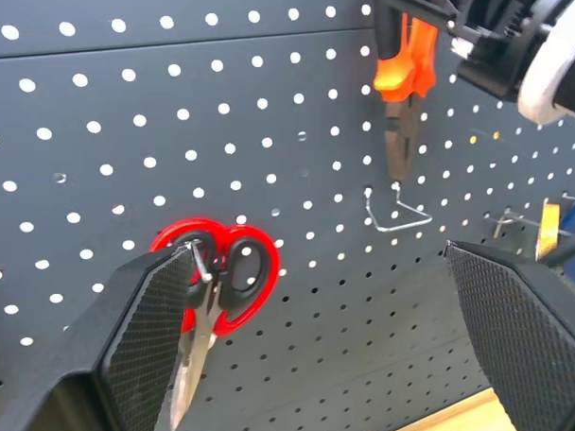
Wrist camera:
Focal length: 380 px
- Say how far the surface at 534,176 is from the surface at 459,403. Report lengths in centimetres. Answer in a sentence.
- Between the surface at 534,176 and the surface at 459,403, the distance is 25.7 cm.
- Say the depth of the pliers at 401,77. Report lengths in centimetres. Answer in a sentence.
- From where the picture was taken, the pliers at 401,77 is about 19.8 cm away.
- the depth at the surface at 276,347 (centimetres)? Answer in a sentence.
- From the lens, the surface at 276,347 is about 29.4 cm away.
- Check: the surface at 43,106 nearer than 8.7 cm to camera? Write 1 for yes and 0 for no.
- 0
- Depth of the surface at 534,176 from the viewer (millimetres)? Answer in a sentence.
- The surface at 534,176 appears at a camera distance of 322 mm.
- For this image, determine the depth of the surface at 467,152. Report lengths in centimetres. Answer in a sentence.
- Seen from the camera, the surface at 467,152 lies at a depth of 28.9 cm.
